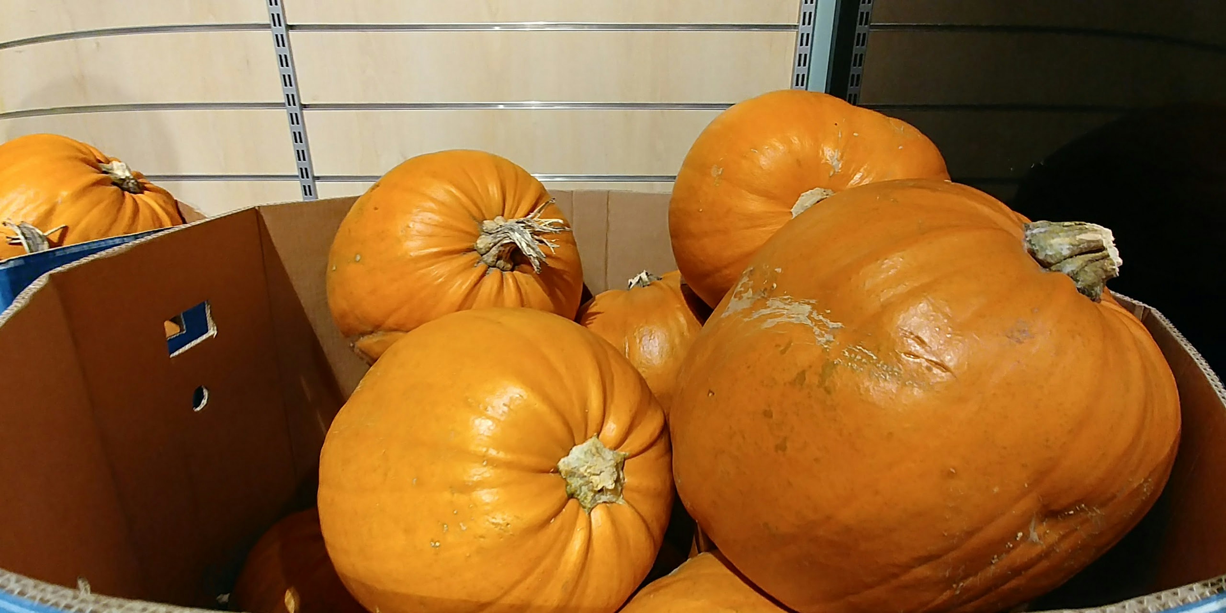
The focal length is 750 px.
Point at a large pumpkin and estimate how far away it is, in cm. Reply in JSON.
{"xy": [779, 176], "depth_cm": 89.2}
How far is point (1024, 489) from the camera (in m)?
0.543
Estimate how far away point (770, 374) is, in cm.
60.1
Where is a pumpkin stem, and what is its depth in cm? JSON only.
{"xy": [1075, 253], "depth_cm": 58.8}
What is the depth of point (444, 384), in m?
0.667
